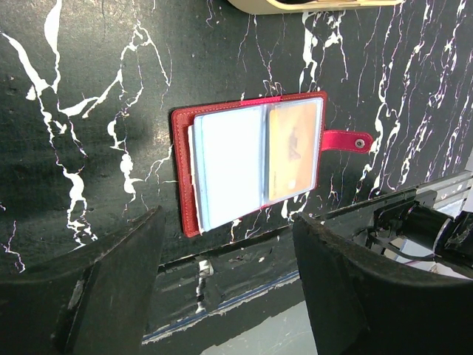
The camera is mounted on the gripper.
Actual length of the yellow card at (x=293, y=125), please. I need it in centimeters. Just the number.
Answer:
8.8
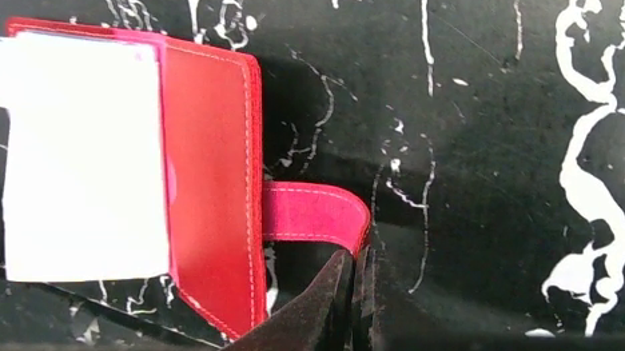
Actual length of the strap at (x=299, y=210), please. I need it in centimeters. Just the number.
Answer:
3.6
